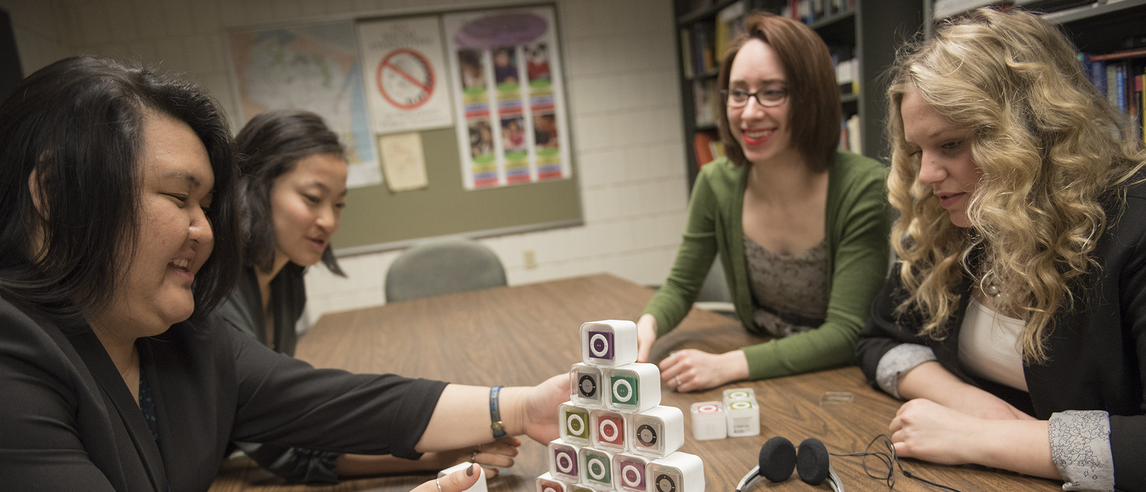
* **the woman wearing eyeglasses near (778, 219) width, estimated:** 37 cm
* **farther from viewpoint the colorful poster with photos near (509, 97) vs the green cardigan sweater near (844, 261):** the colorful poster with photos
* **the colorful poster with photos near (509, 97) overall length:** 66 cm
